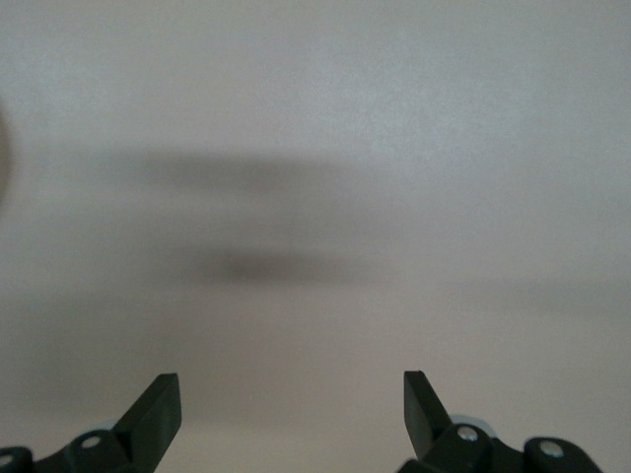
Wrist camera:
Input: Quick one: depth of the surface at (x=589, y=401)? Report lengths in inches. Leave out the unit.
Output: 15.3
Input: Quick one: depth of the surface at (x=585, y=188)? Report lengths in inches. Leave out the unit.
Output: 13.3
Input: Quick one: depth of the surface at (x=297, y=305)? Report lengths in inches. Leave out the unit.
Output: 14.6
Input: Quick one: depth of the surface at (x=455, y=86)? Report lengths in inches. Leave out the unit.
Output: 12.6
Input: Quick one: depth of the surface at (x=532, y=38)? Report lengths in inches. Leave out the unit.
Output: 12.2
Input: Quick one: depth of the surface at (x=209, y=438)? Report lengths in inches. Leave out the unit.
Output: 16.1
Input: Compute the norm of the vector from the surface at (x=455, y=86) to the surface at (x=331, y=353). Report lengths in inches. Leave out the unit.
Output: 10.7
